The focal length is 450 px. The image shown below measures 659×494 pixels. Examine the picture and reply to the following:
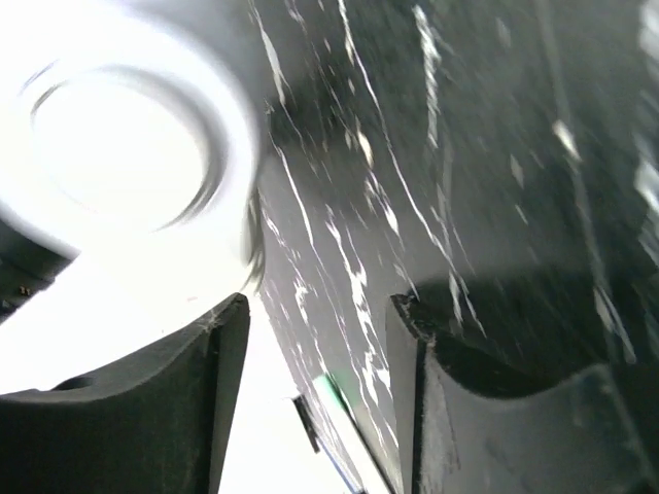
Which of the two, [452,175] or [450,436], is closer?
[450,436]

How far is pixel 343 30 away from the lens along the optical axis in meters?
0.116

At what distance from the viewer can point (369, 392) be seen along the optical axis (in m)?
0.244

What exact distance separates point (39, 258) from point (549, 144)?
0.240m

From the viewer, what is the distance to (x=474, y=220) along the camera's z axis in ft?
0.320

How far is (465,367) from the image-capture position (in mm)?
83

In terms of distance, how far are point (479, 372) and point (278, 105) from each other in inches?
5.80

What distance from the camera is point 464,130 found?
8.8 cm

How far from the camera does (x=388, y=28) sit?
9.8 centimetres

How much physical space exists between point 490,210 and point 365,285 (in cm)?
9.5

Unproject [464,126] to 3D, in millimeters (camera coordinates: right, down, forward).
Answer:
(27, -24, 88)

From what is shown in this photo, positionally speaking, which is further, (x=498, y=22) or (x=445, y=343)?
(x=445, y=343)

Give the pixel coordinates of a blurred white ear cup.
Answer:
[128, 154]

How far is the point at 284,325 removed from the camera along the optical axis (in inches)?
18.12

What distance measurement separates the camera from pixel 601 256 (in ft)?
0.230

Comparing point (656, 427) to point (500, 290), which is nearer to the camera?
point (656, 427)

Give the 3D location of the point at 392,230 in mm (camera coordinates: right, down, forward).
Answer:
(19, -5, 136)

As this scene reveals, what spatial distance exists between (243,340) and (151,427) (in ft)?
0.222
